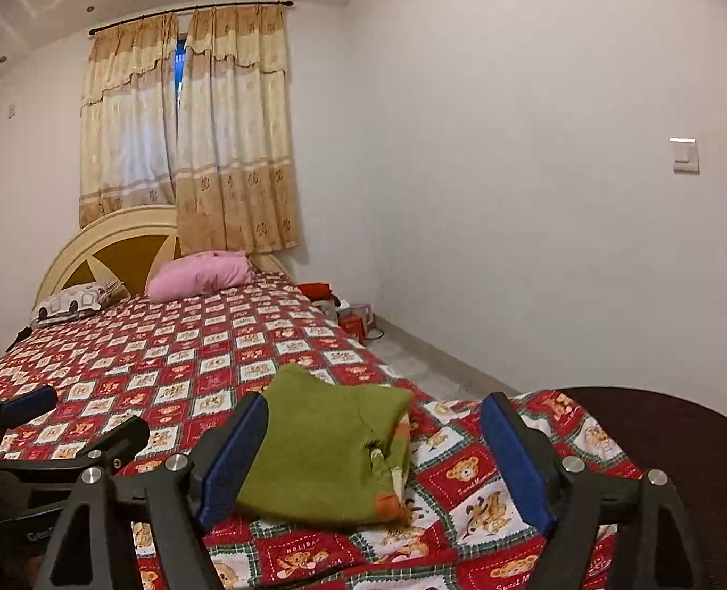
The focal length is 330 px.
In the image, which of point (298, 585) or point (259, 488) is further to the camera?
point (259, 488)

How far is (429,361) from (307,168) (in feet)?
4.581

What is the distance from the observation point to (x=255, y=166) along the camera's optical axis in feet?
5.843

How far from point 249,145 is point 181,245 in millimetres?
714

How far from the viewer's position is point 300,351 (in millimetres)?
737

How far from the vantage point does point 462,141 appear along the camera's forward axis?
1234 millimetres

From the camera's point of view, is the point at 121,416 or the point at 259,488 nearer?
the point at 259,488

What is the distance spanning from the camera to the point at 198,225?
1710 millimetres

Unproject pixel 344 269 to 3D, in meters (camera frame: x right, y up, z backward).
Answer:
(-0.125, 0.170, -2.166)

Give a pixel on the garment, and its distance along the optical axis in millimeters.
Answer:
(327,453), 306 millimeters

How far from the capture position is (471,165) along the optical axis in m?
1.231

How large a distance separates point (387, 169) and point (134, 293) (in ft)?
5.470

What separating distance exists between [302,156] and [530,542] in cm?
212.3

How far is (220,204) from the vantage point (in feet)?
5.710

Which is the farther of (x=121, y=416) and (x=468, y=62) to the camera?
(x=468, y=62)

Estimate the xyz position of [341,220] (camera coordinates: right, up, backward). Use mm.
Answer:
(-144, 485, -2096)

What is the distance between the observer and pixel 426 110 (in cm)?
137.7

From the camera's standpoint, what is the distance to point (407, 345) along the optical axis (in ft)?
6.640
